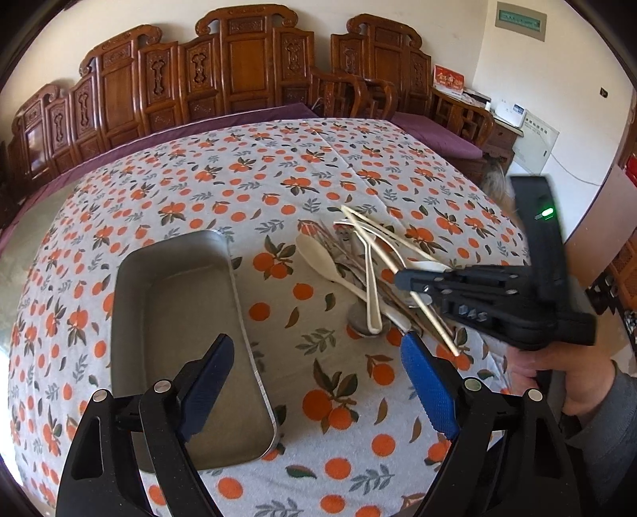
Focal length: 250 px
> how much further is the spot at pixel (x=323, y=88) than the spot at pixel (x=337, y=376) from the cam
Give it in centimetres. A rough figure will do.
Approximately 72 cm
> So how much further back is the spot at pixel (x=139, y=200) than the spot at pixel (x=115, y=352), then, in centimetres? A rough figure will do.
Approximately 20 cm
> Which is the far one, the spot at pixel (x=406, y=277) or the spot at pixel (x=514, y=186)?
The spot at pixel (x=406, y=277)
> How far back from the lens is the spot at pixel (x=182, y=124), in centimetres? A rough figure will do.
Approximately 95 cm
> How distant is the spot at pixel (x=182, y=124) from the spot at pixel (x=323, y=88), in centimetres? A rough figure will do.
Approximately 73 cm
